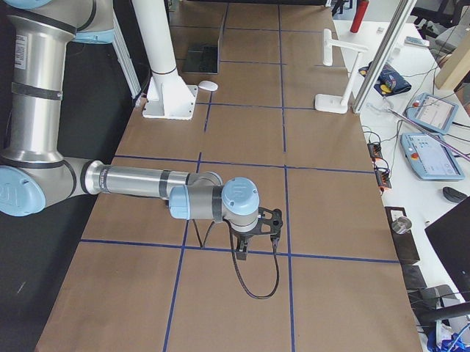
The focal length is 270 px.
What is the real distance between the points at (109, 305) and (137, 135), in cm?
77.2
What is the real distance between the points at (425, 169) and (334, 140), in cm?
46.2
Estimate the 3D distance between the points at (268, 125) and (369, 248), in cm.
73.3
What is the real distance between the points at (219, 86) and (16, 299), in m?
1.287
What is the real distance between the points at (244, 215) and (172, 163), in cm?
75.6
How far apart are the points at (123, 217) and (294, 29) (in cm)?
172.1
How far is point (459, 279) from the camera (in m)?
0.896
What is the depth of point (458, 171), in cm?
131.3
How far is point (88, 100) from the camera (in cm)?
116.4
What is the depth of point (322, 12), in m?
2.078
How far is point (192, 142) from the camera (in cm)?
132.1
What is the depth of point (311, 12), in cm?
207.8
